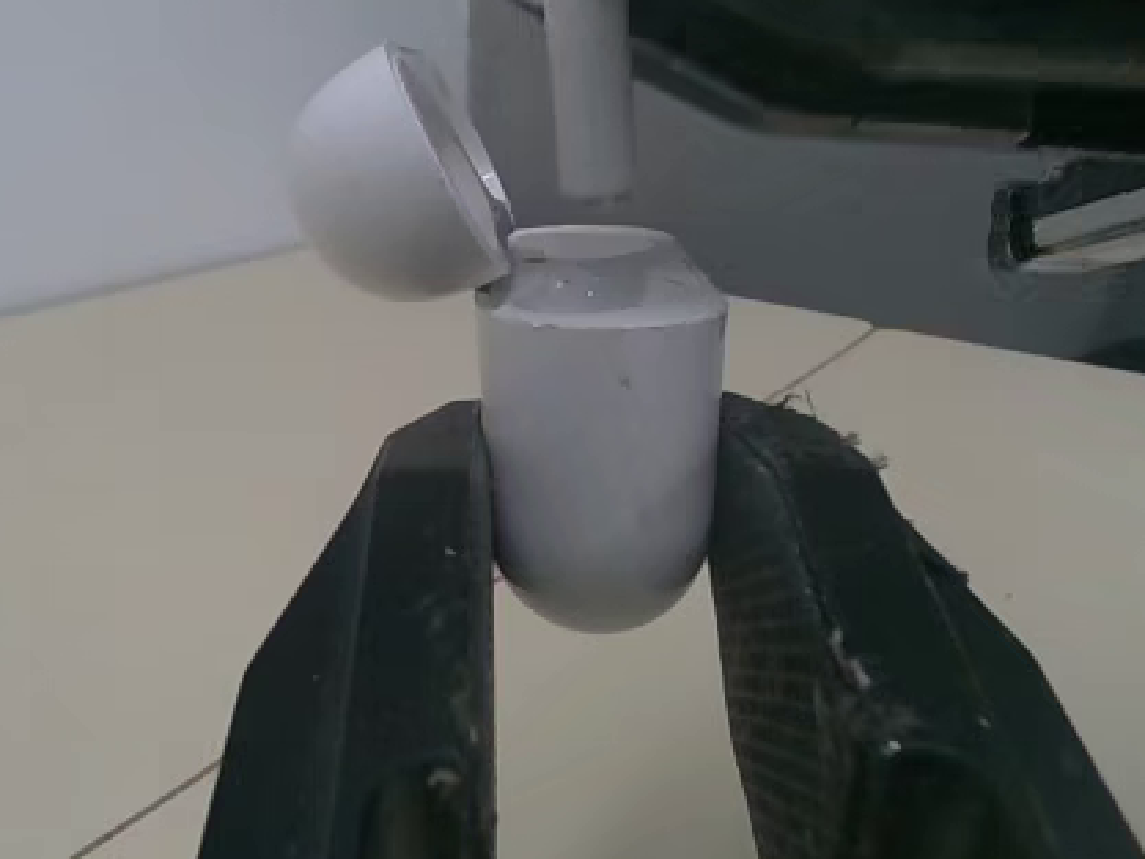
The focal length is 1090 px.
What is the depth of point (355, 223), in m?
0.079
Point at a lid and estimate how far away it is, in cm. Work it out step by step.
Position in the image: (396, 196)
Edges: (336, 76), (444, 292)
Size in pixels = sqrt((444 - 336)^2 + (292 - 76)^2) = 241 px
Real size ≈ 1.8 cm
Distance = focal length * real size / size in pixels = 1090 * 1.8 / 241 = 8.1 cm
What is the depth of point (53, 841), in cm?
23.1
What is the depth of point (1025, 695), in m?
0.063
